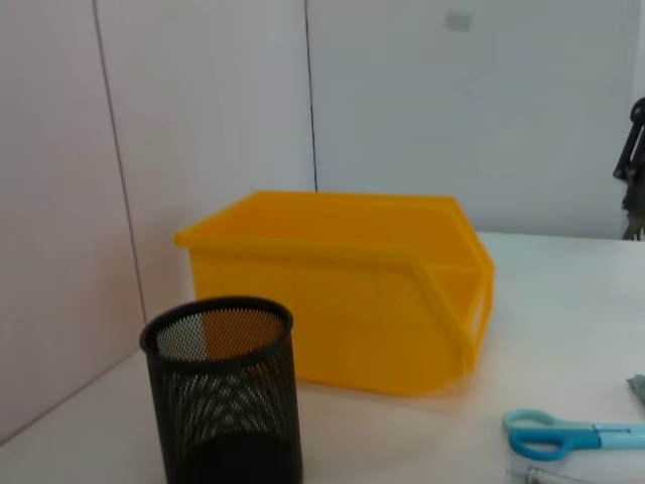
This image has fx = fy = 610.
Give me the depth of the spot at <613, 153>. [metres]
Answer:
I'd estimate 0.747 metres.
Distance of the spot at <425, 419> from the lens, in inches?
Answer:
Somewhere near 16.3 inches.
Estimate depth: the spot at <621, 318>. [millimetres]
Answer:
I'd estimate 543 millimetres.
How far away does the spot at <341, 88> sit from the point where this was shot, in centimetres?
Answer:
The depth is 83.6 centimetres.
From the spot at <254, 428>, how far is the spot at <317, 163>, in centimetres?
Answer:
About 60.2 centimetres apart.
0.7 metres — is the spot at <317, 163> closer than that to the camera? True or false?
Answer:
False.
